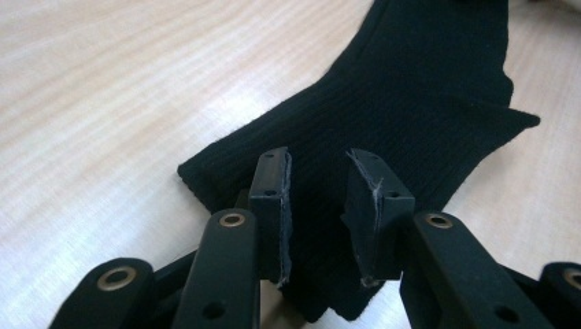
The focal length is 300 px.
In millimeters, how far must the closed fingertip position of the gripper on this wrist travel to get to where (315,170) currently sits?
6

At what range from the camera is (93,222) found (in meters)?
0.104

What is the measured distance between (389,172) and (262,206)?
3.8cm

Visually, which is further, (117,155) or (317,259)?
(117,155)

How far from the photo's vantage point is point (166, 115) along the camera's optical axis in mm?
131

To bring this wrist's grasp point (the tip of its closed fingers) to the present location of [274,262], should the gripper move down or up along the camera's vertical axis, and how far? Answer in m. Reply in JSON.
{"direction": "down", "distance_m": 0.018}

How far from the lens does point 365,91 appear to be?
0.511ft

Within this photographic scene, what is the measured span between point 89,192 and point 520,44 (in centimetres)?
28.3

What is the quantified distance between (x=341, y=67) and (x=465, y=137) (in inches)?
2.89

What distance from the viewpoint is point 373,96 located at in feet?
0.509

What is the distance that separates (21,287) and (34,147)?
5.2cm

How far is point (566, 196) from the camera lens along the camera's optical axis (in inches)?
5.96

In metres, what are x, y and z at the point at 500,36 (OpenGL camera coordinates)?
(0.149, 0.091, -0.209)

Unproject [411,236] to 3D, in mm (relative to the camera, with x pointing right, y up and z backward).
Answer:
(28, -17, -69)

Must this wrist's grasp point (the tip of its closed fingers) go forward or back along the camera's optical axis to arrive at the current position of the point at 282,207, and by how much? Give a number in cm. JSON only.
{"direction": "back", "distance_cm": 3.8}

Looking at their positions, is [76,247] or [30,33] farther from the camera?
[30,33]

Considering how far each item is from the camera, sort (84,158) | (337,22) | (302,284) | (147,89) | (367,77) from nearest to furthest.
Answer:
(302,284) < (84,158) < (147,89) < (367,77) < (337,22)

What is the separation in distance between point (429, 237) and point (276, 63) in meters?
0.124

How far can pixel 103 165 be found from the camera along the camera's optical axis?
11.5cm

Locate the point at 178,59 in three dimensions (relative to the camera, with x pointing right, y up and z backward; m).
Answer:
(-0.056, 0.053, -0.148)

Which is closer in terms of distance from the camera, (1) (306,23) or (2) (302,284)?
(2) (302,284)

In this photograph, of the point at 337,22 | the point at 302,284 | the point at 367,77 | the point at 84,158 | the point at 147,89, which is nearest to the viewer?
the point at 302,284

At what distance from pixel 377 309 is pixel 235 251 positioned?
0.196 ft

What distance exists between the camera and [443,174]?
128 mm

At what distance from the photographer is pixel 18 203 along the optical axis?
0.103 metres

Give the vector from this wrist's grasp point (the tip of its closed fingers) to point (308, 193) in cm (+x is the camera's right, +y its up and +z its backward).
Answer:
(-0.3, -0.3, 0.6)

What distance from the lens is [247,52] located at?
0.159m
